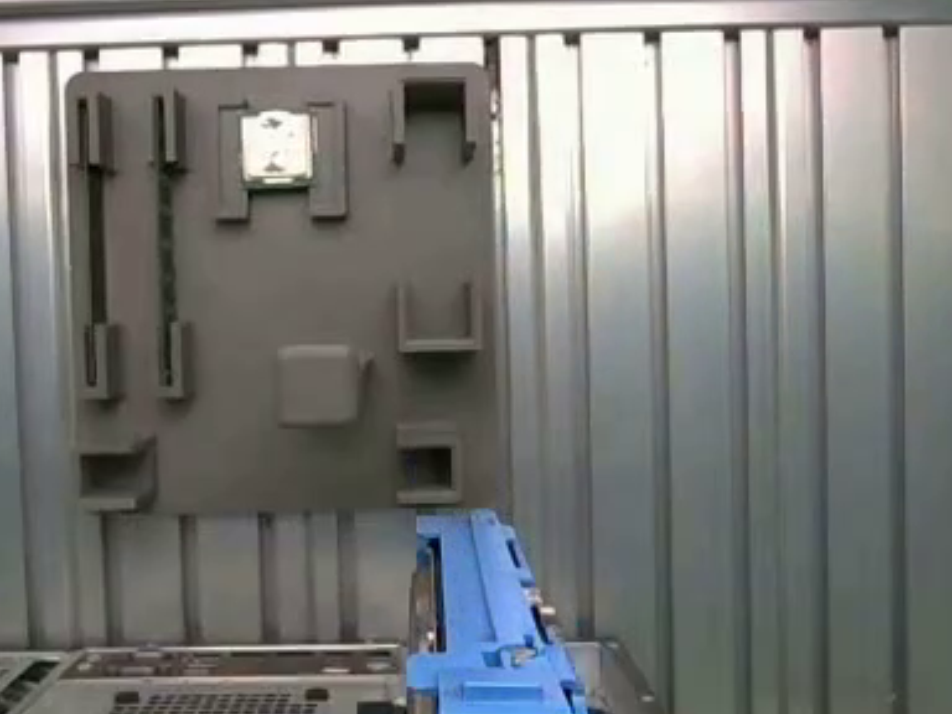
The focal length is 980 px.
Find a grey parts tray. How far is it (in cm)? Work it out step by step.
Location: (281, 226)
Opposite edges: (278, 70), (288, 509)
Size in pixels = √((288 - 278)² + (509 - 70)²) = 439 px
Physical size ≈ 21.5 cm
Distance = focal length × physical size / size in pixels = 980 × 21.5 / 439 = 48.0 cm
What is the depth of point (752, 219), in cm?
48.8
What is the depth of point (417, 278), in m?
0.481
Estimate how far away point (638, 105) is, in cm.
48.6
